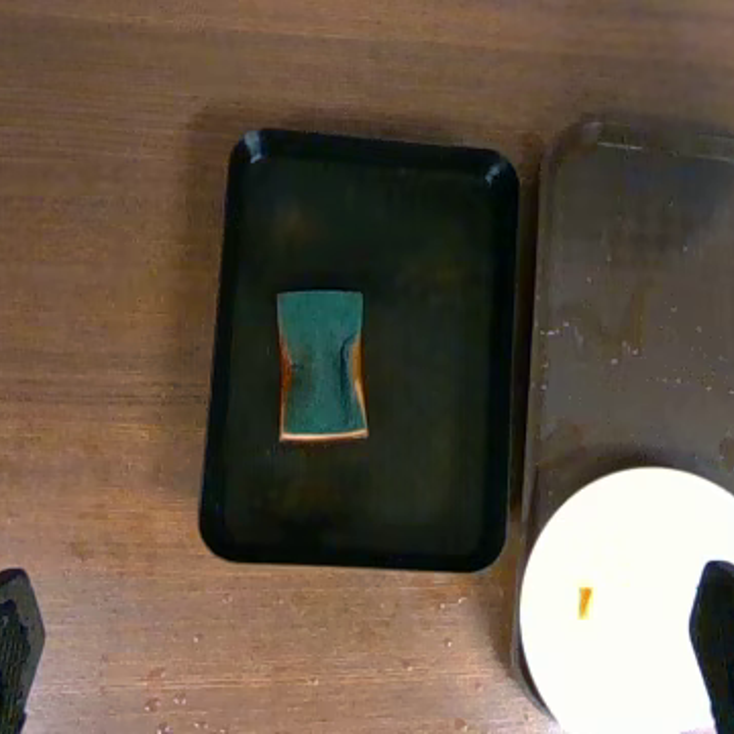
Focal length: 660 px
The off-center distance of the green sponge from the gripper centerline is 3 cm to the left.
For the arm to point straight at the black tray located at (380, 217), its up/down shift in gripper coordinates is 4 cm down.
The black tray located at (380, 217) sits 39 cm from the gripper's fingertips.
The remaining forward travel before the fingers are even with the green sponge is 29 cm.
